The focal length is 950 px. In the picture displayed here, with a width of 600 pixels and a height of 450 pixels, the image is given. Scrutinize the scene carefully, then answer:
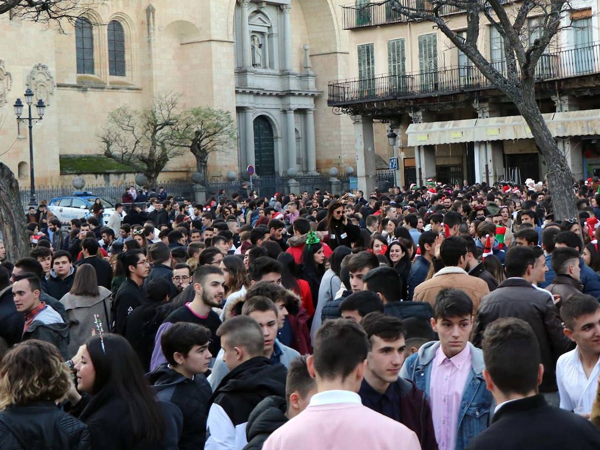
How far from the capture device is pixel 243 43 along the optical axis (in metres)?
54.6

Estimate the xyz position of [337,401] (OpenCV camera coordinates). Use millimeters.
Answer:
(150, 705, 3785)

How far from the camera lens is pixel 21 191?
41.3 m

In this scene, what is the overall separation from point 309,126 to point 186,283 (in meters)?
49.7

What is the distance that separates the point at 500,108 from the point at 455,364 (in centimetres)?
3341

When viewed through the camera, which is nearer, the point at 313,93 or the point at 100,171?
the point at 100,171

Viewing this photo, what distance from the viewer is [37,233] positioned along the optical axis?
18745 millimetres

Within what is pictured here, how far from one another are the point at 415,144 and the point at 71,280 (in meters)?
29.3

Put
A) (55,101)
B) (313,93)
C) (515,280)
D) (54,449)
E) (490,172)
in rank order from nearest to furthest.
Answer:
(54,449) < (515,280) < (490,172) < (55,101) < (313,93)

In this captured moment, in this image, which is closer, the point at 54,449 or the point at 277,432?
the point at 277,432

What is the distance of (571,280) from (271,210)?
11072 millimetres

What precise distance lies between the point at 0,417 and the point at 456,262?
3925mm

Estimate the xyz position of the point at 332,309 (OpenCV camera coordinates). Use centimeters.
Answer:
(26, 65, 733)

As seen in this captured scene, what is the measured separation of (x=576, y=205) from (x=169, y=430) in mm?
12488

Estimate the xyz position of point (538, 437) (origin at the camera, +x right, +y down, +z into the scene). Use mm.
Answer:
(945, 842, 3745)

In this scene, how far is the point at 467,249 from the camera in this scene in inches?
335

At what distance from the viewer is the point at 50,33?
45449 mm

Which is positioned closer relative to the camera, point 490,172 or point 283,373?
point 283,373

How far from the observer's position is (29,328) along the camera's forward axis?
25.4 ft

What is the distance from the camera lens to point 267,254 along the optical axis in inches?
390

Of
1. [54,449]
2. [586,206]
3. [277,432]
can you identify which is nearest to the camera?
[277,432]

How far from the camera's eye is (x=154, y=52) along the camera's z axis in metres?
50.8

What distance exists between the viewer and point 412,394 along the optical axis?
16.2 feet
